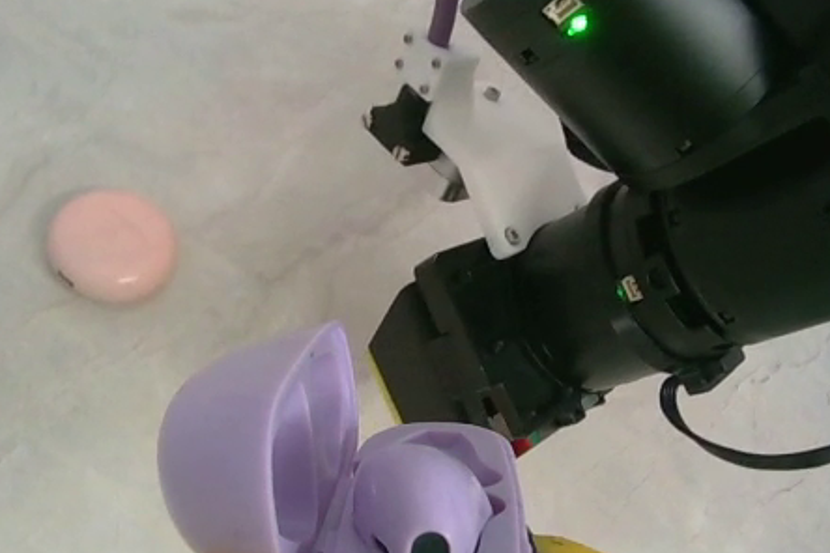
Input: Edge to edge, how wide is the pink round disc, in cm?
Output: 4.9 cm
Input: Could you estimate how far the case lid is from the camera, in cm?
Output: 6.4 cm
